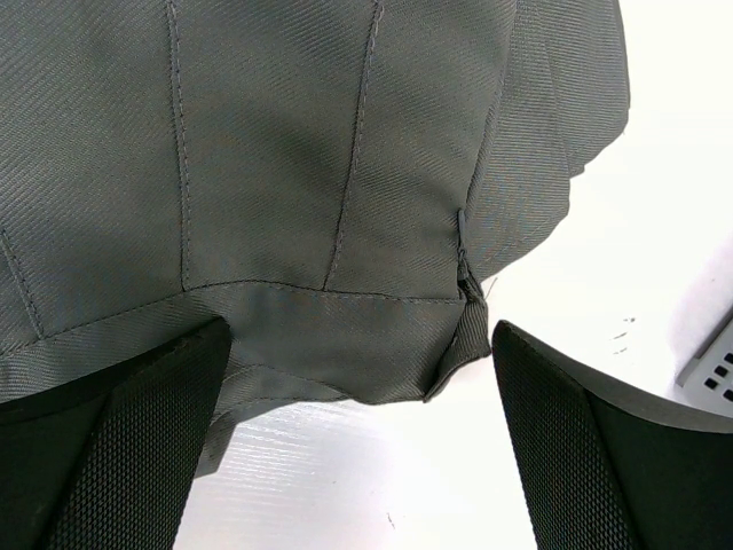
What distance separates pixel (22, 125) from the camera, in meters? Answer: 0.103
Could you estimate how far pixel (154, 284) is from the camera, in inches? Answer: 5.1
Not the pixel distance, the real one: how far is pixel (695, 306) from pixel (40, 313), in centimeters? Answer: 34.6
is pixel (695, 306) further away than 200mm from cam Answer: yes
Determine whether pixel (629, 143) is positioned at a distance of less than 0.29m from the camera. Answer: yes
